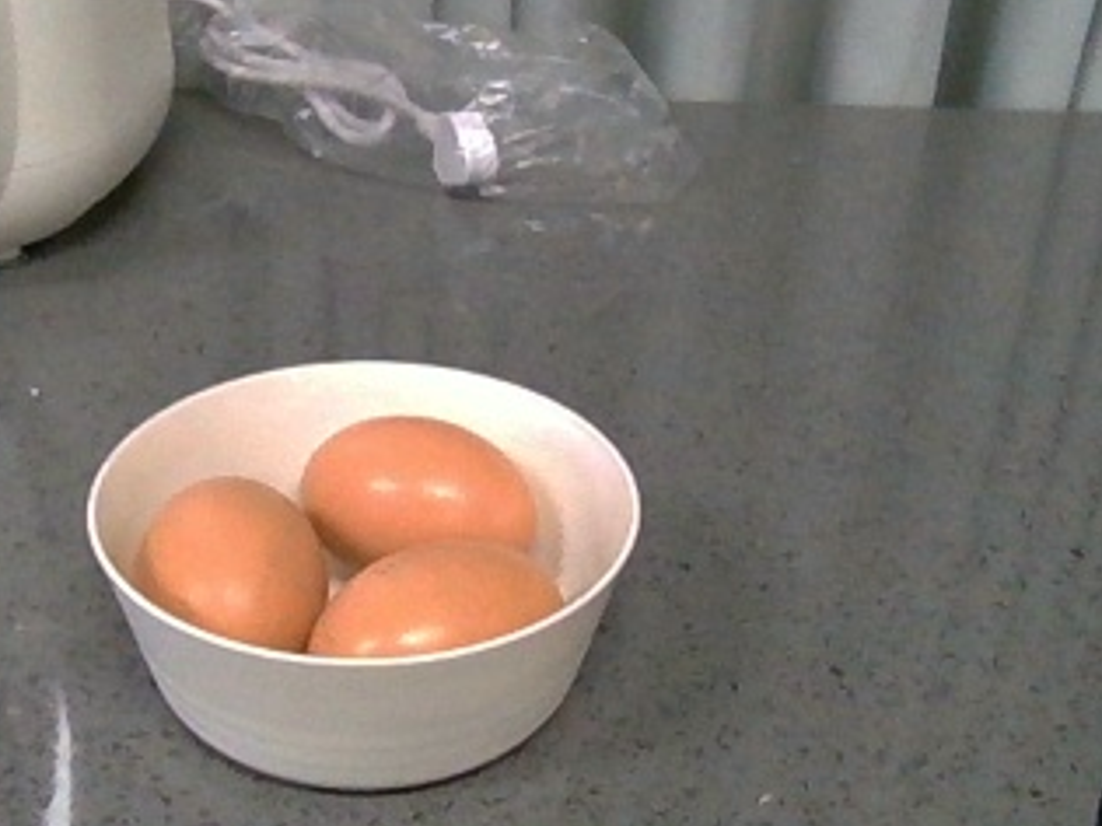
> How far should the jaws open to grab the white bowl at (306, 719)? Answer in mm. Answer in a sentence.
To grasp the white bowl at (306, 719), the gripper must open about 109 mm.
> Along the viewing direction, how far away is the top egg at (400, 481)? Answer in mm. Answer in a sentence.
The camera sees the top egg at (400, 481) at a depth of 325 mm.
